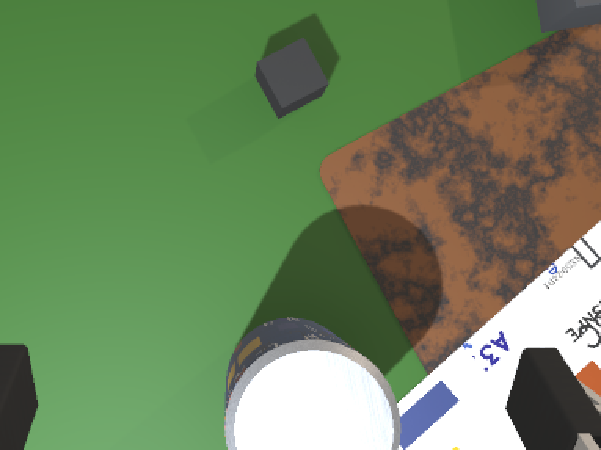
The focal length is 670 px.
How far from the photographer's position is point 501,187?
0.41 meters

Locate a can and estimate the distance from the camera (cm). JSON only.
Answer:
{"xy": [308, 419], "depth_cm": 28.0}

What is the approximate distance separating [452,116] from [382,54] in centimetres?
5.5

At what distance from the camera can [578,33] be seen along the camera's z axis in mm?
416

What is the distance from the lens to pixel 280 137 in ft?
1.30

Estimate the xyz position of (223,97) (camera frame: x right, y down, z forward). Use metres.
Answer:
(-0.045, -0.074, 0.393)

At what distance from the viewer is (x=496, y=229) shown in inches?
15.95

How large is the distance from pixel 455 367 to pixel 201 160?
18.9cm

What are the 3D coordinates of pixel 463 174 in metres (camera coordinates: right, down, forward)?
(0.094, -0.029, 0.405)

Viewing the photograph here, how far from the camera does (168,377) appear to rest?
382mm

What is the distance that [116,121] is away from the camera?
0.39 metres

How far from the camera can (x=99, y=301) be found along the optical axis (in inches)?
14.96

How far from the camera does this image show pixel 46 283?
1.237 feet

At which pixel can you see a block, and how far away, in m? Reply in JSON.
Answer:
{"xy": [291, 77], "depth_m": 0.368}
